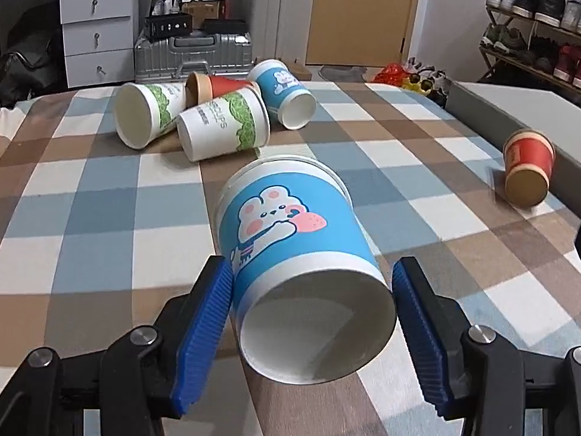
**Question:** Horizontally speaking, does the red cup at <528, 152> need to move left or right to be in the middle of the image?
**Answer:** left

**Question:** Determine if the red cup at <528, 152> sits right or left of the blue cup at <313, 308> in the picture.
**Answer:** right

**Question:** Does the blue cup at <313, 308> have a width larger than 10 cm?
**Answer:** no

